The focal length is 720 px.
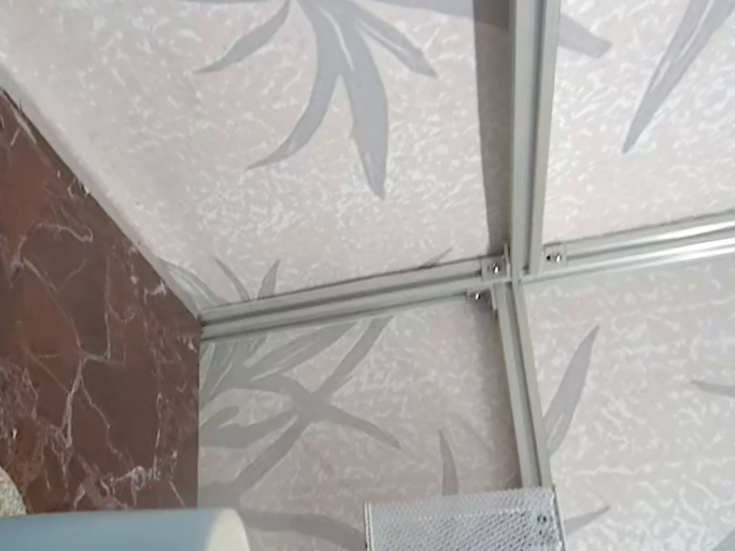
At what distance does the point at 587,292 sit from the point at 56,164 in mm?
590

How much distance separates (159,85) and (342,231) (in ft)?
0.91

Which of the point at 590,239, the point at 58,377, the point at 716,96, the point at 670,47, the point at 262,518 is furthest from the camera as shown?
the point at 590,239

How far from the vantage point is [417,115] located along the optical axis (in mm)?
700

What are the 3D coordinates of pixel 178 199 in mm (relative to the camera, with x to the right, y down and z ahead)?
(-200, -72, 753)

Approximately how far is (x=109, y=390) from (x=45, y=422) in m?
0.11

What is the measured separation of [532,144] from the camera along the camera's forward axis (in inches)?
27.21

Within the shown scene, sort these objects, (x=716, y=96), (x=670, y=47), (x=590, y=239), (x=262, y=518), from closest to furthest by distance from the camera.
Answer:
1. (x=670, y=47)
2. (x=716, y=96)
3. (x=262, y=518)
4. (x=590, y=239)

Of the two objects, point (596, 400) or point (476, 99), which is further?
point (596, 400)

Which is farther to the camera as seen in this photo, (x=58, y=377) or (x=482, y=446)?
(x=482, y=446)

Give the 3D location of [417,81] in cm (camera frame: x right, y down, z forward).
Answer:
(3.3, -14.6, 66.8)

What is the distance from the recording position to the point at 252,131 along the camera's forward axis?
2.254 feet

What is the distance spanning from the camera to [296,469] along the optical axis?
852 millimetres

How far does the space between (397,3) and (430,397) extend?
0.42m

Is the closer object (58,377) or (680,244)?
(58,377)

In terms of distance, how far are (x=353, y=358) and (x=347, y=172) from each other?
242 millimetres

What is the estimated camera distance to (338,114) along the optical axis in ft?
2.25

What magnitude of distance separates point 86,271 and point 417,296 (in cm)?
41.8

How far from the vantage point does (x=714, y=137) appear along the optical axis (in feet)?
2.54

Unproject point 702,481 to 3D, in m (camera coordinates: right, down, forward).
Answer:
(0.326, 0.199, 0.781)

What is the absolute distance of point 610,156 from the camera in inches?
30.56

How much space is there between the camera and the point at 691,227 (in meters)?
0.88

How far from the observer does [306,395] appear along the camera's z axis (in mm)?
892
